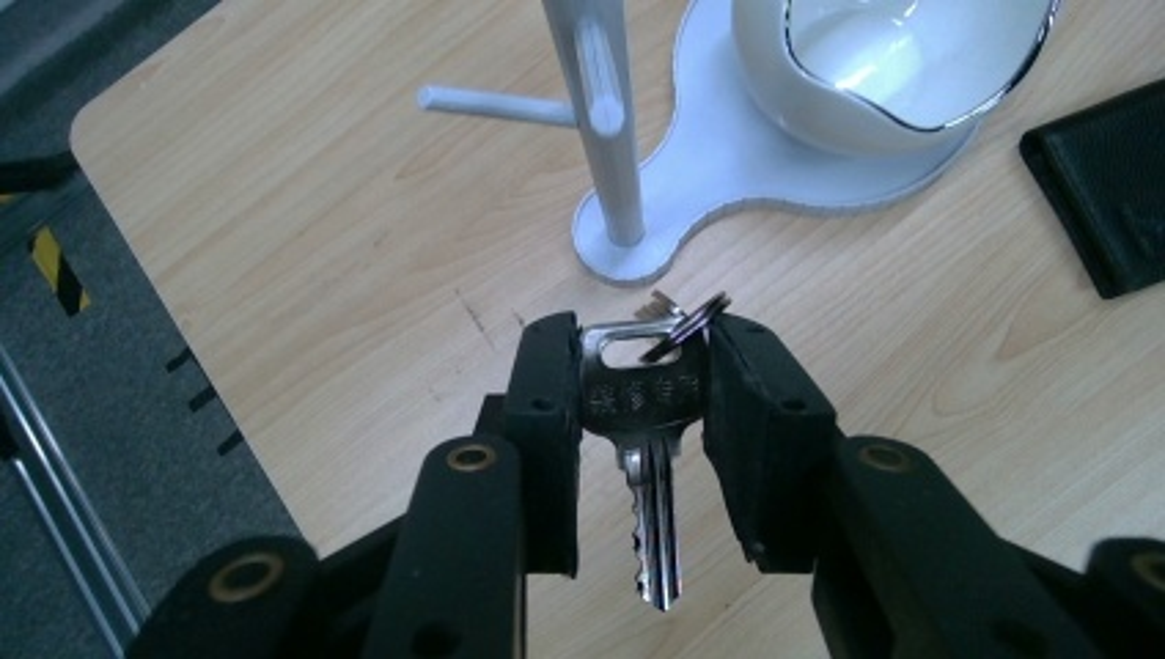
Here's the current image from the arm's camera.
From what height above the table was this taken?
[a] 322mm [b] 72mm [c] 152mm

a

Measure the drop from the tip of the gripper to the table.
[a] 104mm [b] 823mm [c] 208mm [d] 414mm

c

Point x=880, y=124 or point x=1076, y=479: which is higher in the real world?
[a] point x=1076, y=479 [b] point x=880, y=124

b

